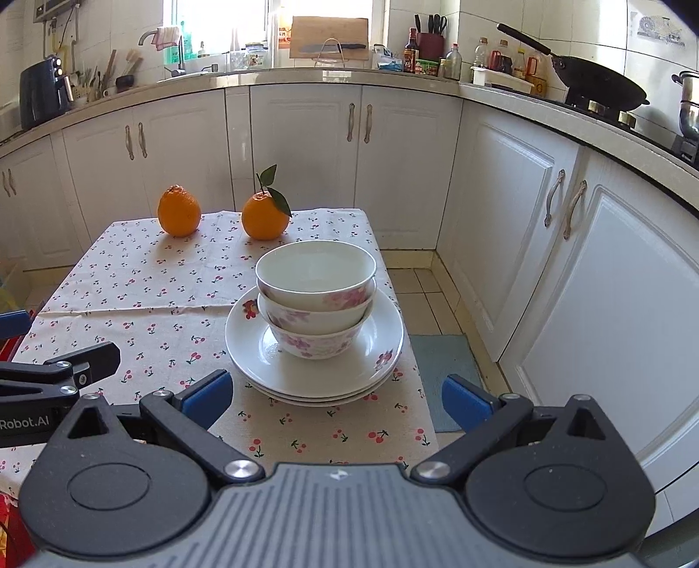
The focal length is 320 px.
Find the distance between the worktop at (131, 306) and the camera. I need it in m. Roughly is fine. 0.40 m
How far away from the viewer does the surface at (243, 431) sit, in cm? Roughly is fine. 28 cm
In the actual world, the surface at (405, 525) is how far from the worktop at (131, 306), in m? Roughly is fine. 0.47 m
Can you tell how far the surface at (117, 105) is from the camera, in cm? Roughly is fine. 81 cm
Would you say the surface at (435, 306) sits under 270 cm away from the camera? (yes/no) Yes
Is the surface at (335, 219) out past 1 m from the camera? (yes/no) No
